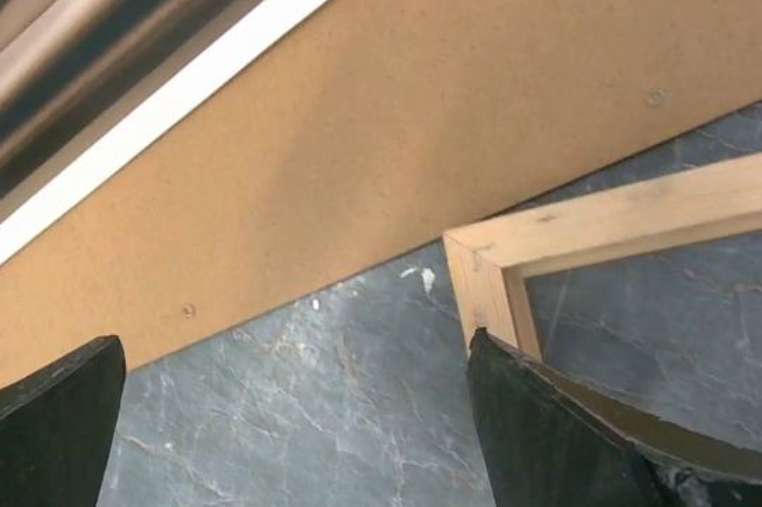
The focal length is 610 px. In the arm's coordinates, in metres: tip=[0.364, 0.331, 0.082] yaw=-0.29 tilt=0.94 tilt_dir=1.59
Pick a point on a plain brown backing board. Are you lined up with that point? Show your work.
Plain brown backing board: at (502, 62)
Going straight down, the gripper lands at: (372, 326)
Offset right in the image ≈ 0.045 m
Offset up in the image ≈ 0.086 m
Image right, in the arm's axes = (cos(yaw), sin(yaw)) = (cos(-0.29), sin(-0.29)) = (0.958, -0.286)
Image up, in the arm's axes = (-sin(yaw), cos(yaw)) = (0.286, 0.958)
Move = offset right * image right + offset up * image up = 0.045 * (0.958, -0.286) + 0.086 * (0.286, 0.958) = (0.068, 0.070) m
New position = tip + move = (0.364, 0.331) + (0.068, 0.070) = (0.432, 0.401) m
Length of the move = sqrt(0.068^2 + 0.070^2) = 0.098 m
Lined up (within 0.02 m)? 0.098 >= 0.02, so no
